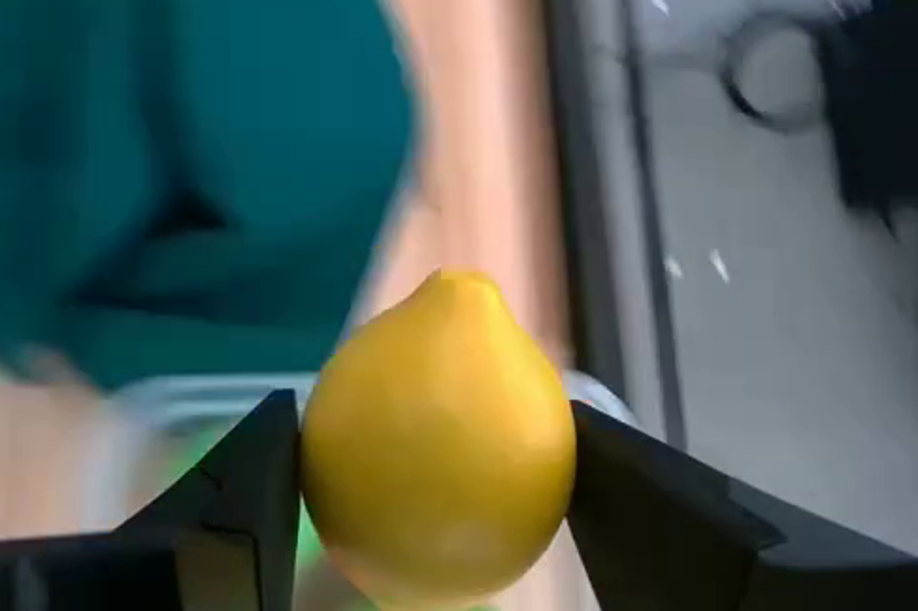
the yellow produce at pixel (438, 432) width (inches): 1.7
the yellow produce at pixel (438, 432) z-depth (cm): 8.4
